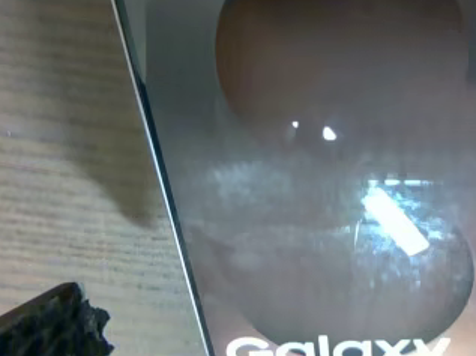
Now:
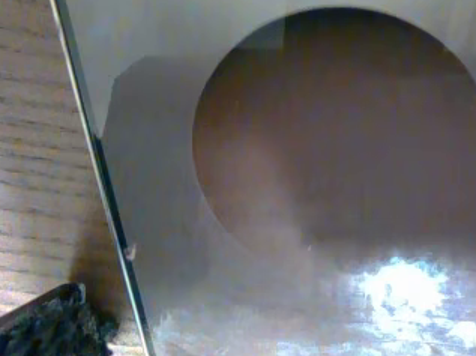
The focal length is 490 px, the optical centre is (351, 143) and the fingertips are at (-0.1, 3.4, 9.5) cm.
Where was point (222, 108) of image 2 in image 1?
[241, 22]
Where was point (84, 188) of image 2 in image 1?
[119, 99]
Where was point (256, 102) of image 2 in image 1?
[268, 18]
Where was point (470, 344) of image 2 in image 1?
[451, 225]
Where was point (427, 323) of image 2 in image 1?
[415, 207]
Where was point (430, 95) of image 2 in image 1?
[414, 7]
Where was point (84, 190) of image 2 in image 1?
[120, 101]
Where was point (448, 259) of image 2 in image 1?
[431, 150]
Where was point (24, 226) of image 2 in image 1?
[66, 134]
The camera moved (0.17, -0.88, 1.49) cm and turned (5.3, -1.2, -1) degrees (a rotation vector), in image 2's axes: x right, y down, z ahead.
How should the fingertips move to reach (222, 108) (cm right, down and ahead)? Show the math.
Match in image 1: (241, 22)
Lens distortion: small
Without the rotation = (241, 22) rotated by (-5.3, 1.2, 1) degrees = (255, 68)
Shift in y = 68 − 108 = -40 px
Pixels from centre = 68 − 143 = -75 px
Depth = (focal length × move down − pixels from centre × move ahead) / shift = (490 × (-0.88) − (-75) × 1.49) / (-40) = (-431.2 − (-111.75)) / (-40) = -319.45 / (-40) = 8.0 cm
Right of the camera = (x − centre x) × depth / focal length = (222 − 351) × 8.0 / 490 = -2.1 cm
Down from the camera = (y − centre y) × depth / focal length = (108 − 143) × 8.0 / 490 = -0.6 cm
From the fingertips = (right, down, depth) − fingertips = (-2.1, -0.6, 8.0) − (-0.1, 3.4, 9.5) = (-2.0, -4.0, -1.5) cm
Would the fingertips close on that exact spot? no
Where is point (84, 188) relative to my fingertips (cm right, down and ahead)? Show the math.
Match in image 1: (119, 99)
Lens distortion: small
Without the rotation = (119, 99) rotated by (-5.3, 1.2, 1) degrees = (133, 141)
Shift in x = 133 − 84 = 49 px
Pixels from centre = 133 − 351 = -218 px
Depth = (focal length × move right − pixels from centre × move ahead) / shift = (490 × 0.17 − (-218) × 1.49) / 49 = (83.3 − (-324.82)) / 49 = 408.12 / 49 = 8.3 cm
Right of the camera = (x − centre x) × depth / focal length = (84 − 351) × 8.3 / 490 = -4.5 cm
Down from the camera = (y − centre y) × depth / focal length = (188 − 143) × 8.3 / 490 = 0.8 cm
From the fingertips = (right, down, depth) − fingertips = (-4.5, 0.8, 8.3) − (-0.1, 3.4, 9.5) = (-4.4, -2.6, -1.2) cm
Would the fingertips close on that exact spot? no
